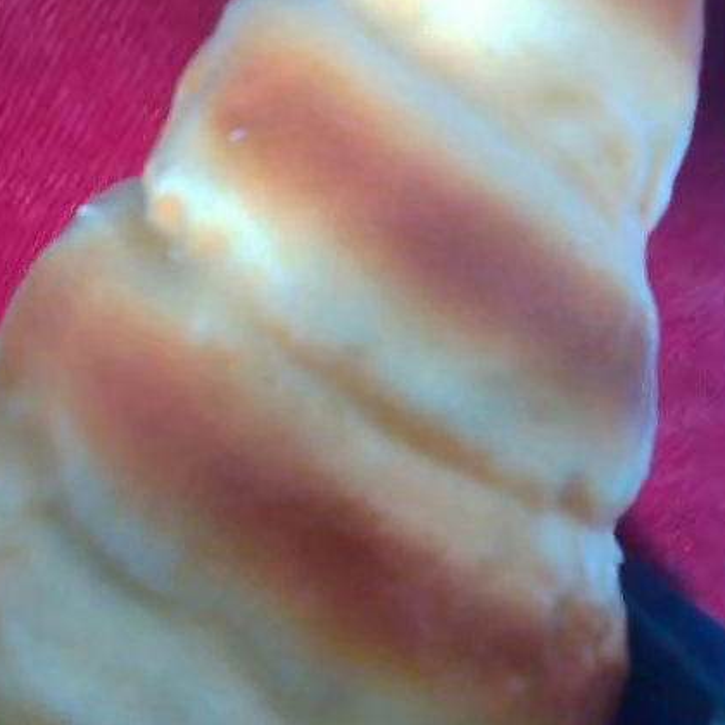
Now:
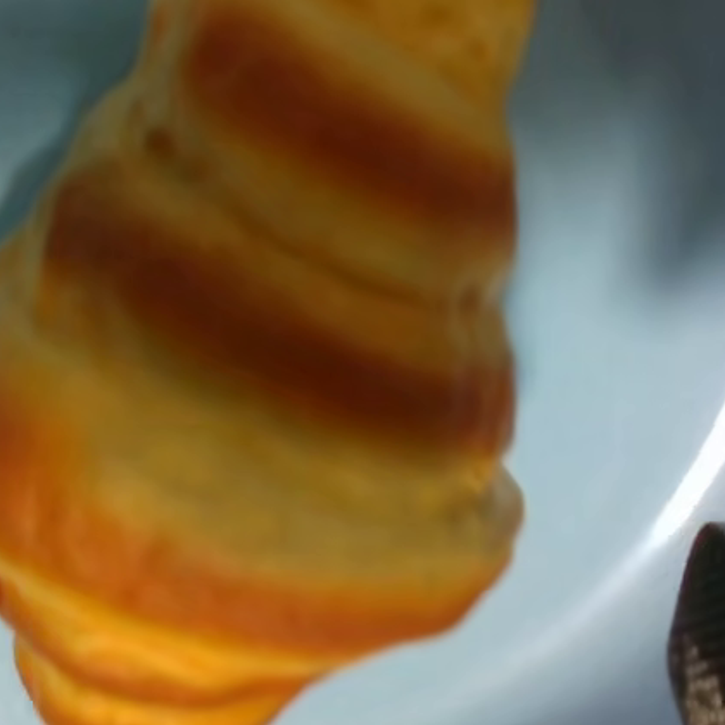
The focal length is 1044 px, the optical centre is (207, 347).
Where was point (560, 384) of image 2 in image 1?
out of view
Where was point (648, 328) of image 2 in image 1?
out of view
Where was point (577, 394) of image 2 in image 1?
out of view
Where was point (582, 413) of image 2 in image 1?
out of view
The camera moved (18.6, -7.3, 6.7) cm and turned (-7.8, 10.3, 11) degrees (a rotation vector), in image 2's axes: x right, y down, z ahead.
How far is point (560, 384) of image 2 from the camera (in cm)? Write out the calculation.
In image 1: out of view, so can't triangulate
Estimated depth ≈ 16.0 cm
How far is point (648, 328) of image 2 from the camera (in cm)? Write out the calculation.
In image 1: out of view, so can't triangulate
Estimated depth ≈ 15.4 cm
